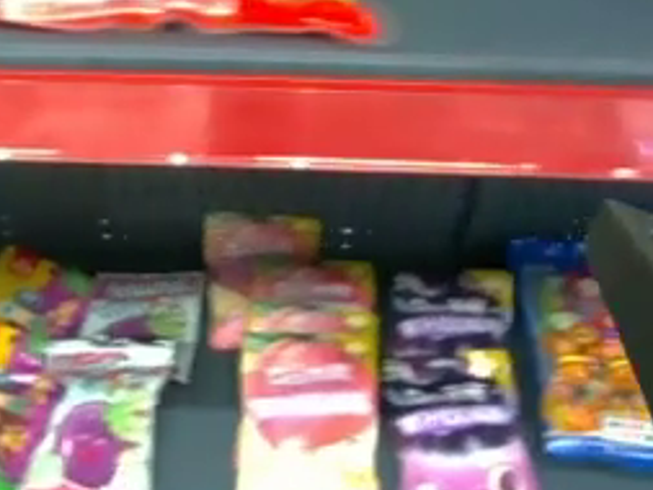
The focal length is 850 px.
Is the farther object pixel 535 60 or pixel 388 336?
pixel 388 336

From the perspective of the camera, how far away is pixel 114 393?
699 millimetres

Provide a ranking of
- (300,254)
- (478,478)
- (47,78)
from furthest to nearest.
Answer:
(300,254) → (478,478) → (47,78)

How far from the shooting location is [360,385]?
2.381 feet

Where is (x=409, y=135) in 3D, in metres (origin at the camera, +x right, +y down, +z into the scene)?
(0.034, -0.048, 0.386)

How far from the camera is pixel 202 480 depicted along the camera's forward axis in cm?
68.9

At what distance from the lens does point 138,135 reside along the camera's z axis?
1.229 ft

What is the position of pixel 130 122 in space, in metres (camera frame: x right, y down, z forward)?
(-0.087, -0.054, 0.373)

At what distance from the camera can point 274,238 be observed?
2.781 feet

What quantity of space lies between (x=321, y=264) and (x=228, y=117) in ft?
1.568

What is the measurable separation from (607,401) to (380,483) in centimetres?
20.3

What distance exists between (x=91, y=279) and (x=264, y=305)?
6.92 inches

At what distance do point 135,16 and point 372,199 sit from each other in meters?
0.475

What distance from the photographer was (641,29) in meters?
0.422

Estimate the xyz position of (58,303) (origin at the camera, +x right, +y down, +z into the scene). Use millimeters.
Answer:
(-256, 56, 786)

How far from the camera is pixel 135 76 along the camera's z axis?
367 millimetres

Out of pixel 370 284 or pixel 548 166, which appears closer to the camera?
pixel 548 166

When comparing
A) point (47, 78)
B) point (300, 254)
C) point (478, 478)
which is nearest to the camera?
point (47, 78)

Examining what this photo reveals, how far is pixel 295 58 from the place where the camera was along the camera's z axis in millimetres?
378

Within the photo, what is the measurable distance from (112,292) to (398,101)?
0.500 m

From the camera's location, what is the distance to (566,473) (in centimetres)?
72.4

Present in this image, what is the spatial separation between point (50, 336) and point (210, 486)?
8.06 inches

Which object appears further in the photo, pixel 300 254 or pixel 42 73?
pixel 300 254
